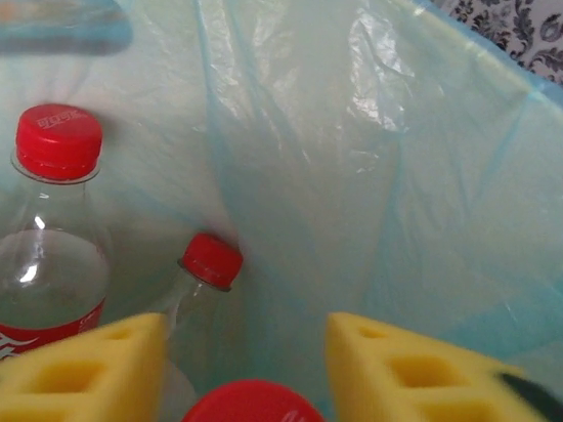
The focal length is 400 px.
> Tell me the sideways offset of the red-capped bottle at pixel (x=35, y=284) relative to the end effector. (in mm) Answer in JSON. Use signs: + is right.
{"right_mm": -84}
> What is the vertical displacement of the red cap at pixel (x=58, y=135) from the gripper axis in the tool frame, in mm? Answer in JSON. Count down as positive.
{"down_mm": -25}
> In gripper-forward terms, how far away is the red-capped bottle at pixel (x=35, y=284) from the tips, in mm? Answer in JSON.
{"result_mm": 59}
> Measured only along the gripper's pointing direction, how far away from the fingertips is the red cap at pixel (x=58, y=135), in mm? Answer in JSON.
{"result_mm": 65}
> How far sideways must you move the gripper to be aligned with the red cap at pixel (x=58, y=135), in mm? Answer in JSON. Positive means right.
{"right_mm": -65}
